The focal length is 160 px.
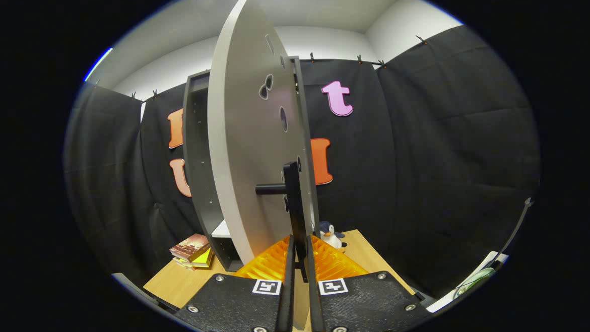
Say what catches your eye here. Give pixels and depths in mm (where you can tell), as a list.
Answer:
- pale grey cabinet door [247, 146]
- black bar handle [291, 187]
- toy penguin [332, 235]
- wooden table [182, 285]
- white shelf [223, 229]: 155 mm

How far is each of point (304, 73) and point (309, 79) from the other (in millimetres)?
22

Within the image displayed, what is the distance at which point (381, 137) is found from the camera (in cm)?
31.0

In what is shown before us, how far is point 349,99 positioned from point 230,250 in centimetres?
36.5

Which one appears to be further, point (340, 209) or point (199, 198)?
point (340, 209)

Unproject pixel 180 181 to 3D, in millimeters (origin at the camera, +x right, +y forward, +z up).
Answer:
(-267, 314, -40)

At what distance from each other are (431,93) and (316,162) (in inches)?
11.16

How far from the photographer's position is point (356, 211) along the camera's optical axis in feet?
1.052

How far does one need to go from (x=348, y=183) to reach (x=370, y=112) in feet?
0.586

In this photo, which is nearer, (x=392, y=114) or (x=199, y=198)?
(x=199, y=198)

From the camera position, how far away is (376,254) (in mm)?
192

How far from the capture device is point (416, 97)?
0.238 m

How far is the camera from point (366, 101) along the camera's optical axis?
303 mm

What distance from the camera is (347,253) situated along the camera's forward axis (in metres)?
0.217

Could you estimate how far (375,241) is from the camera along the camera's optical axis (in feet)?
1.073

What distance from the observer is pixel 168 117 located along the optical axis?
30.3cm

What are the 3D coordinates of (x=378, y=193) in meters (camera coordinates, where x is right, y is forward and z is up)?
(0.179, 0.318, -0.067)

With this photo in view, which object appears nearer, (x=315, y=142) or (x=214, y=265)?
(x=214, y=265)
